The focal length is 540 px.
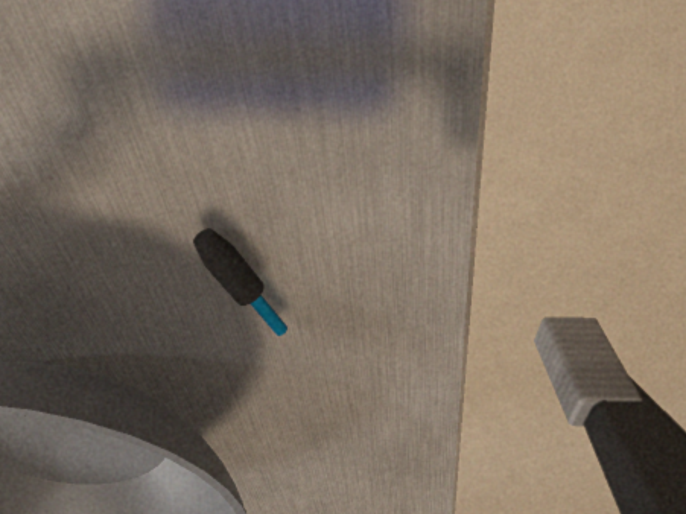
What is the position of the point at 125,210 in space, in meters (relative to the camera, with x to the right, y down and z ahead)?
(-0.054, -0.012, 0.131)

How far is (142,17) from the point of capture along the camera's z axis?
0.332ft

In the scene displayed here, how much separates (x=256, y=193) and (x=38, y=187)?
5.2cm

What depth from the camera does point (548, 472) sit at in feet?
5.69

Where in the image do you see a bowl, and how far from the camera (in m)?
(46,494), 0.209 m

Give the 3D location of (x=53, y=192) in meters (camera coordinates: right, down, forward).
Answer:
(-0.070, -0.016, 0.126)

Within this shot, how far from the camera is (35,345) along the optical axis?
0.16 metres

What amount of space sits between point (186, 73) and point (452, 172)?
0.212 feet

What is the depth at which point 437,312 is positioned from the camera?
6.36 inches

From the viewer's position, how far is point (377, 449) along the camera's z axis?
0.693 ft

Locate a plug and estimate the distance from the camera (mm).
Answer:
(236, 276), 136 mm

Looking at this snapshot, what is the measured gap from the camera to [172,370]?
173 millimetres

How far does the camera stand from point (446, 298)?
158 millimetres

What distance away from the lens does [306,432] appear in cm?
20.1
